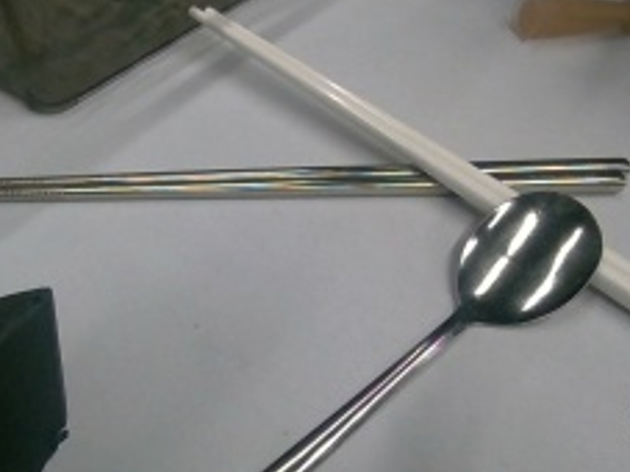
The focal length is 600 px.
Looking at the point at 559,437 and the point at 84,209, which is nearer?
the point at 559,437

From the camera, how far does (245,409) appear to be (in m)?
0.15

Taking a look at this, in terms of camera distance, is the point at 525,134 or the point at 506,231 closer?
the point at 506,231

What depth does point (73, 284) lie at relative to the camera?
0.561 ft

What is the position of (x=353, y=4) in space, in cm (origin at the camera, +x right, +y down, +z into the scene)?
(1.9, -11.5, 30.6)

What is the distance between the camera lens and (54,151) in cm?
20.6

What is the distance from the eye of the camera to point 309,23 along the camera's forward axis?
0.29 m

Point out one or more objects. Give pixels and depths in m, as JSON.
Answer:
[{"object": "steel spoon", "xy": [484, 284], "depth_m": 0.183}]

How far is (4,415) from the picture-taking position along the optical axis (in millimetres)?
72

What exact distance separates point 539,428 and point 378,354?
0.155 ft

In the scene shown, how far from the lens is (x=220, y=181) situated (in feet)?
0.68

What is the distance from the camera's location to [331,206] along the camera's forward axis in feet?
0.68

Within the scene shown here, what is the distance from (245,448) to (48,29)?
14.8cm

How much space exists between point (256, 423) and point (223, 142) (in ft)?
0.36

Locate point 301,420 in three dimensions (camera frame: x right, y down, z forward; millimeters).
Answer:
(-4, 48, 153)

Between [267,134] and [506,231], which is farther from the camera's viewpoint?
[267,134]

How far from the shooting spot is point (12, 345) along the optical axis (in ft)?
0.24
